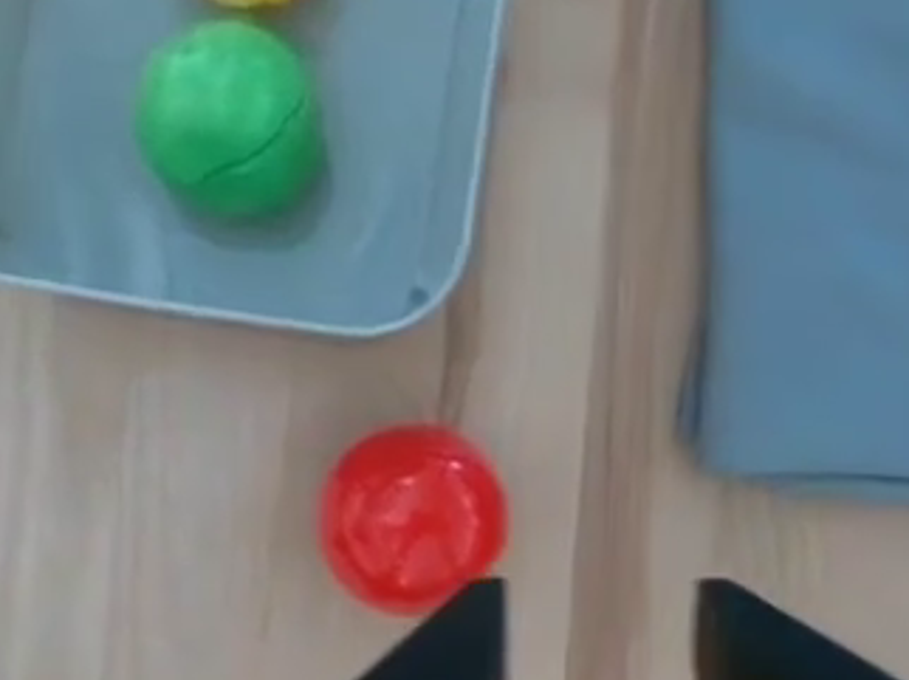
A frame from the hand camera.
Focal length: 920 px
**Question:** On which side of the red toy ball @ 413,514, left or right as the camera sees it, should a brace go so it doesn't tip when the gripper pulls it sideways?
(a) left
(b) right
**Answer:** b

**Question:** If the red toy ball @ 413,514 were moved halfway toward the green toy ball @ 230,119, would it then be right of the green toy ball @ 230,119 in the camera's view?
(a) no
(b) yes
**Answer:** b

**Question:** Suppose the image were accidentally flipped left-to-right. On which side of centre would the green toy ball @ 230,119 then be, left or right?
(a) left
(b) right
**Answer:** b

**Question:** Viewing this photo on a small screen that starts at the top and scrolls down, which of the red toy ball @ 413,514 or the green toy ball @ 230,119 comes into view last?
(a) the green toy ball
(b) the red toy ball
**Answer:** b

